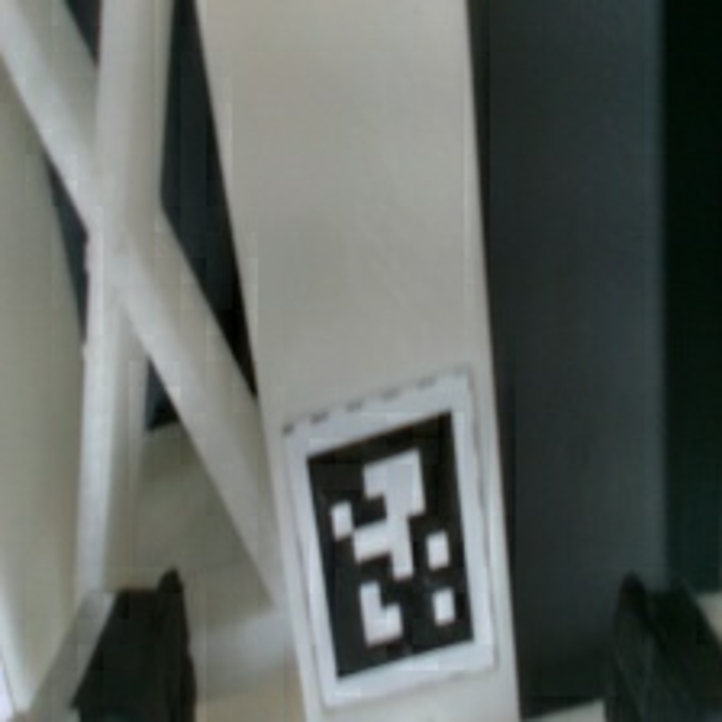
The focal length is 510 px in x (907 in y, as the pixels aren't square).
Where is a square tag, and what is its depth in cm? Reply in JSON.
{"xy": [388, 491], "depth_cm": 6.9}
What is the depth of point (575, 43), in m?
0.152
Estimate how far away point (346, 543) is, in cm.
7.0
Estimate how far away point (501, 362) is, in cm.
16.9
